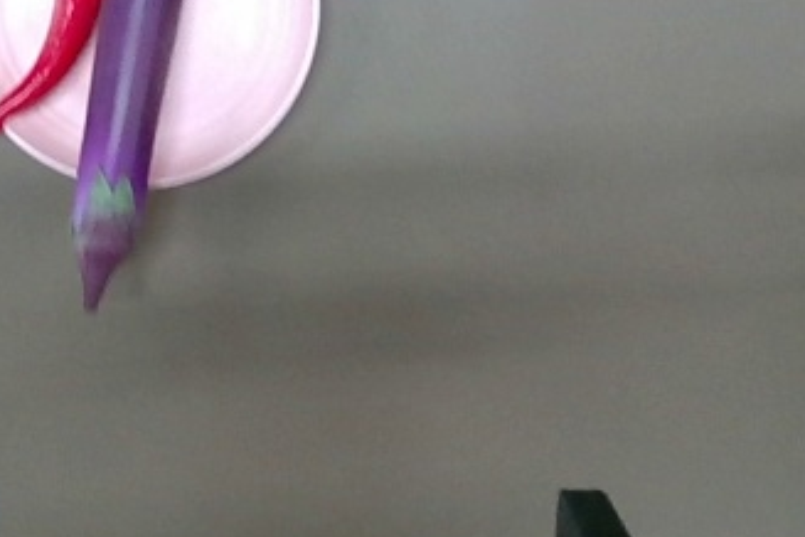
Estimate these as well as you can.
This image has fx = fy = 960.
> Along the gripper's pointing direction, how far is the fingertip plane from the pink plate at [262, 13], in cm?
Close to 37.3 cm.
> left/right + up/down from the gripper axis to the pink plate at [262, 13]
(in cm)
The gripper should go 3.3 cm left and 10.3 cm up.
